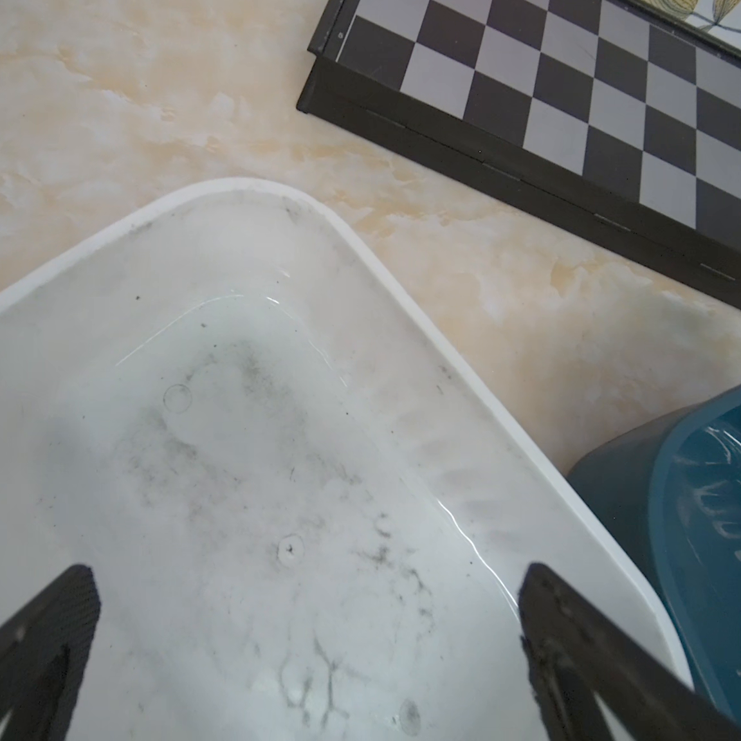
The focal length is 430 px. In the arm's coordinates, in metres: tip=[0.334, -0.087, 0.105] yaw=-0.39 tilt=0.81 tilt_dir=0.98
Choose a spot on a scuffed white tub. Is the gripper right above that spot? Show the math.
Scuffed white tub: pixel (202, 415)
Where the gripper would land: (266, 548)
Offset right in the image: about -0.030 m
Offset up in the image: about 0.052 m
Image right, in the arm's axes = (cos(yaw), sin(yaw)) = (cos(-0.39), sin(-0.39)) = (0.925, -0.380)
Image up, in the arm's axes = (-sin(yaw), cos(yaw)) = (0.380, 0.925)
Move = offset right * image right + offset up * image up = -0.030 * (0.925, -0.380) + 0.052 * (0.380, 0.925) = (-0.008, 0.059) m
Goal = tip + move = (0.334, -0.087) + (-0.008, 0.059) = (0.326, -0.028) m
Distance to move = sqrt((-0.008)^2 + 0.059^2) = 0.060 m
Lined up (within 0.02 m)? 0.060 >= 0.02, so no
